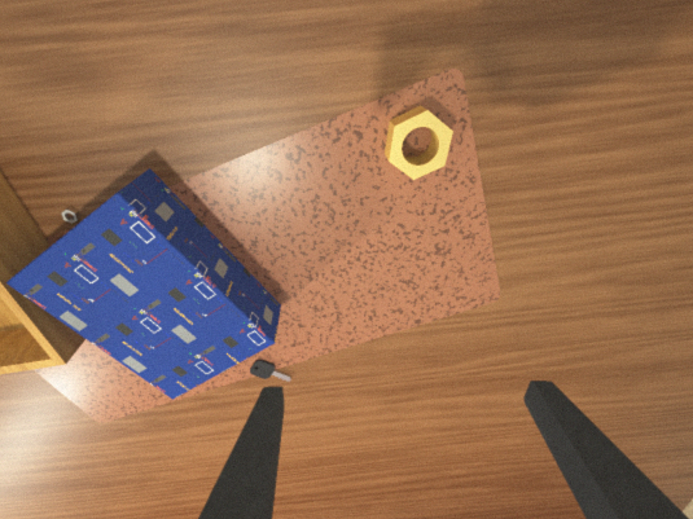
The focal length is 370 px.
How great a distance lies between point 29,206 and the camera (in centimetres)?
27.0

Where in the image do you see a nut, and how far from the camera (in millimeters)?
[433, 150], 257 millimeters

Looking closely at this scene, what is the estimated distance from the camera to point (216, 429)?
412 millimetres

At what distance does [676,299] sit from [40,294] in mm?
535

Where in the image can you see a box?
[153,289]

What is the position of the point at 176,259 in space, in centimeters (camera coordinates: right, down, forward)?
(-11.3, 0.0, 24.2)

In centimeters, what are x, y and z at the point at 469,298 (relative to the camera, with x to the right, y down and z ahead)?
(11.2, 3.6, 33.8)

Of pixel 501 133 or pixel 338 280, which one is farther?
pixel 338 280

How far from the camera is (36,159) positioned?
0.834ft

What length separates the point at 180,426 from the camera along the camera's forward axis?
406 mm

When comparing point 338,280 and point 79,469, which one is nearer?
point 338,280

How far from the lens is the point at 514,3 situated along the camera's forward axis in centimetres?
22.9

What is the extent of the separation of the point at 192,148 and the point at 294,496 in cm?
47.2

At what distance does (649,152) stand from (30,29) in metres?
0.418

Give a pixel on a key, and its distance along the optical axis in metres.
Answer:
(267,370), 0.365 metres

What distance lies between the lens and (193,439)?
41.9cm

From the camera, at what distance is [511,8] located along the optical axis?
9.06 inches

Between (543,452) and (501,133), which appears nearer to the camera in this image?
(501,133)

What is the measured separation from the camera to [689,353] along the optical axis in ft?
1.290

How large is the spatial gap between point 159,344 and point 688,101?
1.371ft
